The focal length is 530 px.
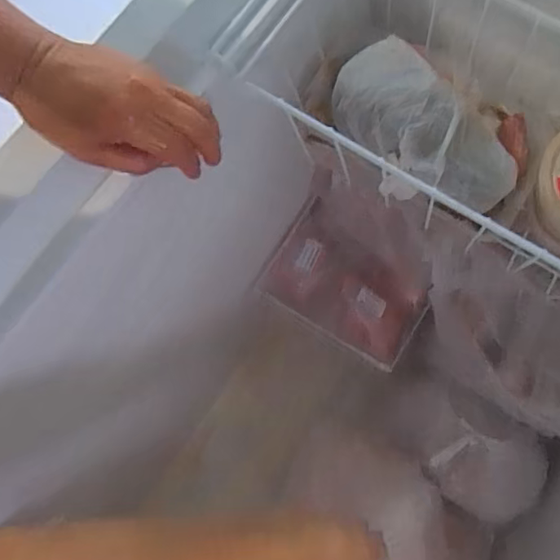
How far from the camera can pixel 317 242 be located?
0.804 m

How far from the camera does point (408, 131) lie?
433 millimetres

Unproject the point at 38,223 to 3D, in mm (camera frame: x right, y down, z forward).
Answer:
(-165, -45, 421)

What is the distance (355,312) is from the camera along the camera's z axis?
0.771 m

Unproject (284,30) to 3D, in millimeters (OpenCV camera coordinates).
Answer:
(8, -229, 468)

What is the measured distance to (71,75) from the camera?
1.223 ft

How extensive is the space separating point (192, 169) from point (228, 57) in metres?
0.106

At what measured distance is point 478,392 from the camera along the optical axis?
75.7 centimetres

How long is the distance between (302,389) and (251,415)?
0.097 metres

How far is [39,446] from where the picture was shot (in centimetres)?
54.6

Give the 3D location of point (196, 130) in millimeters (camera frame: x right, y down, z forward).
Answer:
(-55, -112, 394)

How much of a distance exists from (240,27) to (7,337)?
0.295m

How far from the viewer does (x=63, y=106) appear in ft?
1.209

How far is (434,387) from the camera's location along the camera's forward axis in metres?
0.858

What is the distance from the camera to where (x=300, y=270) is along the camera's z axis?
80.3cm
